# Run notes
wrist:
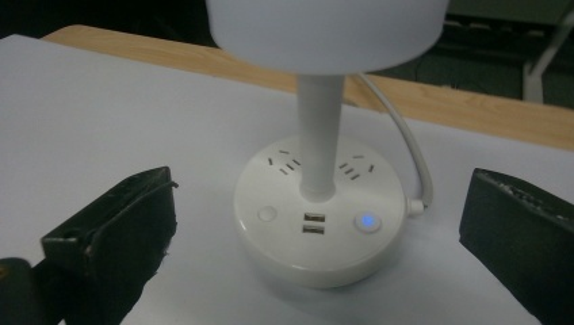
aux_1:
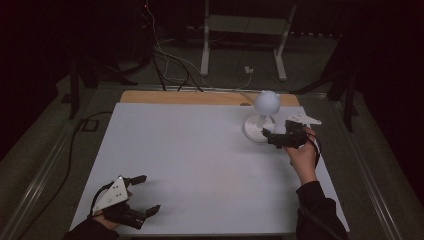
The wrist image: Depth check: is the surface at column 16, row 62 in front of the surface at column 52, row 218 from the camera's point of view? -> nope
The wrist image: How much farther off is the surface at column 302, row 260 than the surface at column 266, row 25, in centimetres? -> 8.1 cm
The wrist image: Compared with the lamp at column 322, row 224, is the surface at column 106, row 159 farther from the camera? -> yep
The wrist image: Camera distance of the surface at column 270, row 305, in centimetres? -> 18.2 cm
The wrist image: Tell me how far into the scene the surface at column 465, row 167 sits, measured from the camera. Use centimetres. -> 24.9 cm
